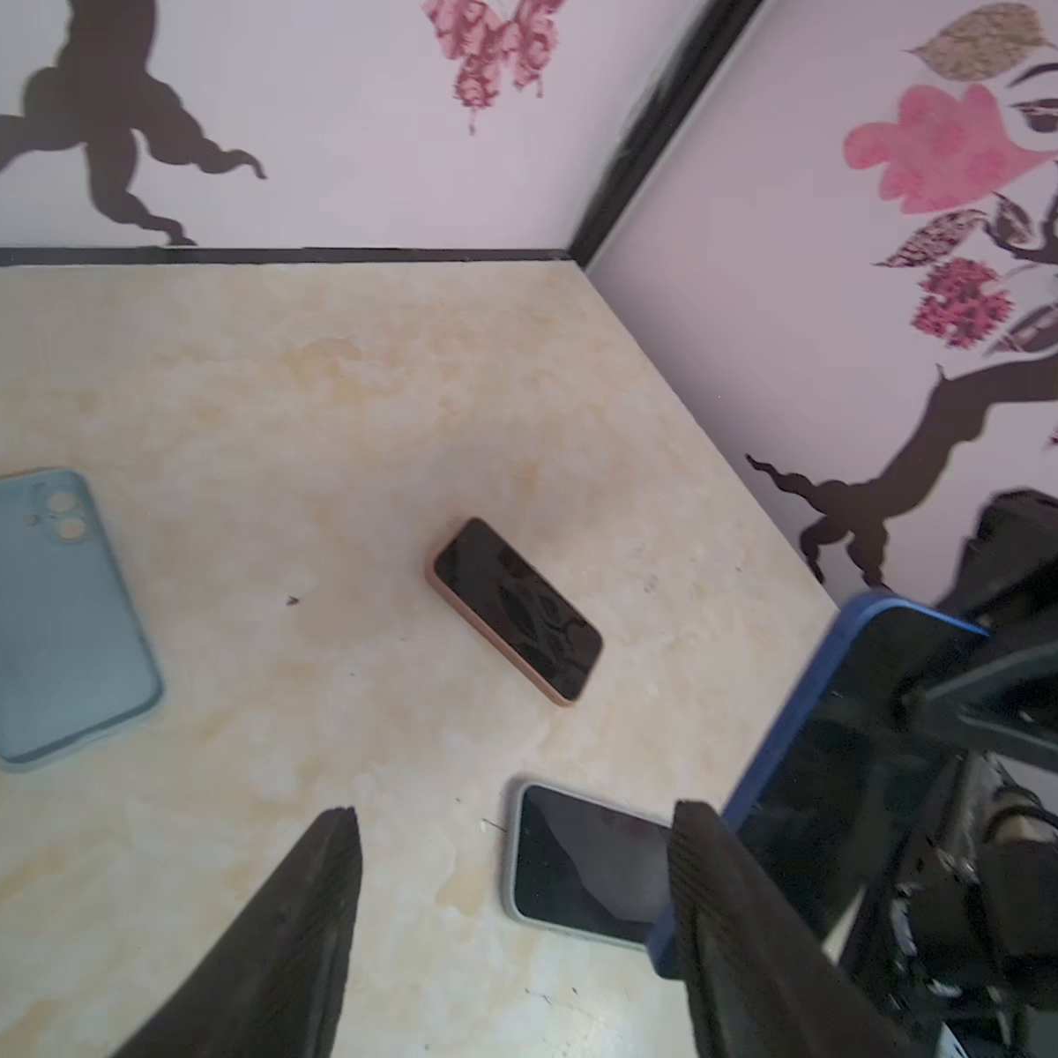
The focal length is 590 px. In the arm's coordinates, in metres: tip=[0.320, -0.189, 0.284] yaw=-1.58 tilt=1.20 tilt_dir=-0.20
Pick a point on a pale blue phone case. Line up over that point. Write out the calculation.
Pale blue phone case: pixel (36, 614)
Where the gripper would land: (256, 968)
Gap right in the picture ≈ -0.147 m
Gap up in the picture ≈ 0.140 m
Picture right, in the arm's axes = (cos(yaw), sin(yaw)) = (cos(-1.58), sin(-1.58)) = (-0.009, -1.000)
Picture up, in the arm's axes = (-sin(yaw), cos(yaw)) = (1.000, -0.009)
Move = gap right × picture right + gap up × picture up = -0.147 × (-0.009, -1.000) + 0.140 × (1.000, -0.009) = (0.141, 0.146) m
Goal = tip + move = (0.320, -0.189) + (0.141, 0.146) = (0.461, -0.043) m
Distance to move = √(0.141² + 0.146²) = 0.203 m
Lined up before the move (within 0.02 m)? 0.203 ≥ 0.02, so no
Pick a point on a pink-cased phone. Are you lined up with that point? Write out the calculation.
Pink-cased phone: pixel (517, 609)
Where the gripper would land: (256, 968)
Gap right in the picture ≈ 0.139 m
Gap up in the picture ≈ 0.212 m
Picture right, in the arm's axes = (cos(yaw), sin(yaw)) = (cos(-1.58), sin(-1.58)) = (-0.009, -1.000)
Picture up, in the arm's axes = (-sin(yaw), cos(yaw)) = (1.000, -0.009)
Move = gap right × picture right + gap up × picture up = 0.139 × (-0.009, -1.000) + 0.212 × (1.000, -0.009) = (0.211, -0.141) m
Goal = tip + move = (0.320, -0.189) + (0.211, -0.141) = (0.531, -0.330) m
Distance to move = √(0.211² + (-0.141)²) = 0.254 m
Lined up (within 0.02 m)? 0.254 ≥ 0.02, so no
